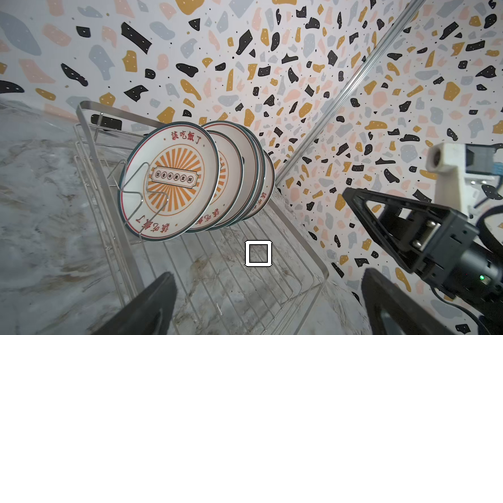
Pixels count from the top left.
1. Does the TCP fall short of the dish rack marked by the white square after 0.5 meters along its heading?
no
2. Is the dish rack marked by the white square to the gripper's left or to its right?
left
